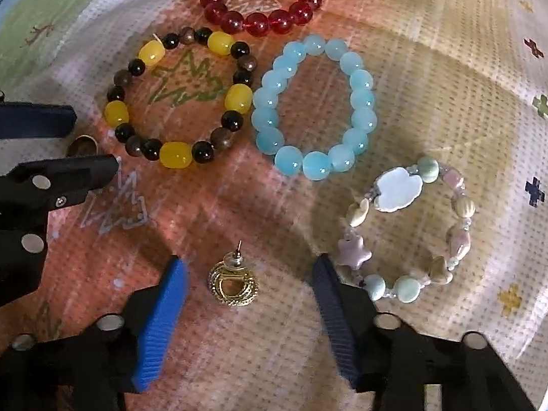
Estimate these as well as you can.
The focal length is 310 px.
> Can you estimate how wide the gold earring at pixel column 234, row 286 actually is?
1.9 cm.
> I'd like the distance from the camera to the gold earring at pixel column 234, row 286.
11.7 cm.
